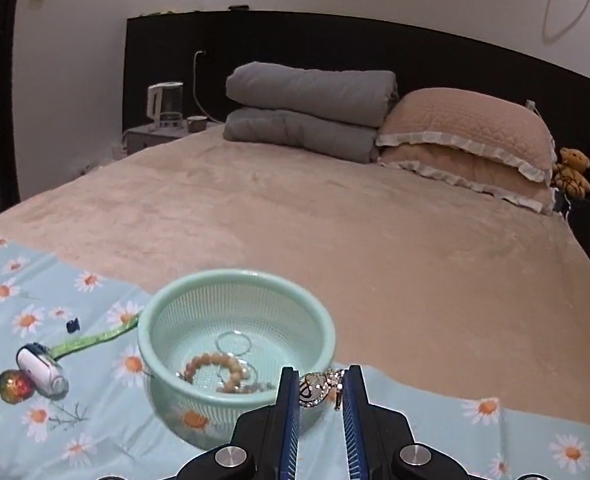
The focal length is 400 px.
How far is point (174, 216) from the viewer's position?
81.6 centimetres

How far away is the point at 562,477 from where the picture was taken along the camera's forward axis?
0.298m

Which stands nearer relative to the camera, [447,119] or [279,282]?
[279,282]

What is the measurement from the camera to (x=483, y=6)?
1.413 metres

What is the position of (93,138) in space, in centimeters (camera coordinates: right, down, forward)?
(-121.4, -63.6, 214.2)

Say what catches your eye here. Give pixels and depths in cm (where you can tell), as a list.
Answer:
- mint mesh basket [160, 324]
- green ribbon [92, 340]: 44.7 cm
- bead bracelet [211, 366]
- red-green bauble [15, 385]: 35.1 cm

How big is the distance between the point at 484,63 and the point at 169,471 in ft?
5.831

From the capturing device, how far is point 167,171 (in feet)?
3.628

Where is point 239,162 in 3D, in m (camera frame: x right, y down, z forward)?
(-0.177, -0.247, 1.243)

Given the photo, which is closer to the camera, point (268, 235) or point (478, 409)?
point (478, 409)

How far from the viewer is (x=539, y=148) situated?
1.195 meters

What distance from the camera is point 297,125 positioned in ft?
4.756

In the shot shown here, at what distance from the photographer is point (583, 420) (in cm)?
38.5

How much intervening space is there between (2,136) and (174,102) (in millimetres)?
911

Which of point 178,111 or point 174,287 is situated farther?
point 178,111

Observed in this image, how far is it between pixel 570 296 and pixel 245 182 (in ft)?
2.762

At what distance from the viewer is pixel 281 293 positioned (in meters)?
0.485

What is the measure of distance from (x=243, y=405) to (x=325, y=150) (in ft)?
4.058
